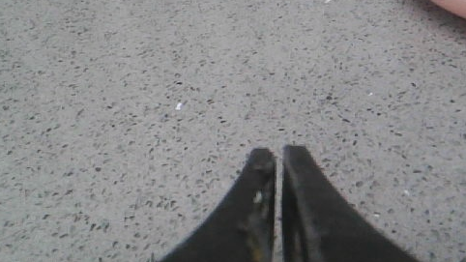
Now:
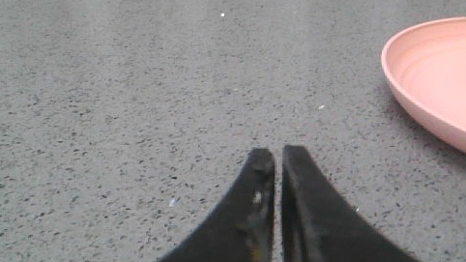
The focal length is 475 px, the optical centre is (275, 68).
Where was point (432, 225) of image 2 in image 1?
[451, 100]
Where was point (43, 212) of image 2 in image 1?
[49, 127]
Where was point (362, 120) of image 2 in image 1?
[371, 8]
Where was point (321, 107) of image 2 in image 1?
[328, 1]
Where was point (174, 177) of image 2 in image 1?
[179, 82]
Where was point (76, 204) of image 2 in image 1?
[82, 117]
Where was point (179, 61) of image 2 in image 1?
out of view
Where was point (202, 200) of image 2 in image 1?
[209, 101]
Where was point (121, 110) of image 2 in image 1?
[119, 25]
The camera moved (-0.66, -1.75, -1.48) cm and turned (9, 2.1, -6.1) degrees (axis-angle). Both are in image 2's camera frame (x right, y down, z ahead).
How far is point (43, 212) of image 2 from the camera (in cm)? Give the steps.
Match in image 1: (49, 127)
Lens distortion: small
Corrected for the turn = (49, 127) rotated by (-9, -2.1, 6.1) degrees = (11, 180)
Shift in x = 11 - 43 = -32 px
Pixels from centre = 11 - 275 = -264 px
Depth = (focal length × move right - pixels from centre × move ahead) / shift = (475 × (-0.66) - (-264) × (-1.48)) / (-32) = (-313.5 - 390.72) / (-32) = -704.22 / (-32) = 22.0 cm
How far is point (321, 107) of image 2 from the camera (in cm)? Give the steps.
Match in image 1: (328, 1)
Lens distortion: small
Corrected for the turn = (328, 1) rotated by (-9, -2.1, 6.1) degrees = (313, 81)
Shift in y = 81 - 107 = -26 px
Pixels from centre = 81 - 68 = 13 px
Depth = (focal length × move down - pixels from centre × move ahead) / shift = (475 × (-1.75) - 13 × (-1.48)) / (-26) = (-831.25 - (-19.24)) / (-26) = -812.01 / (-26) = 31.2 cm
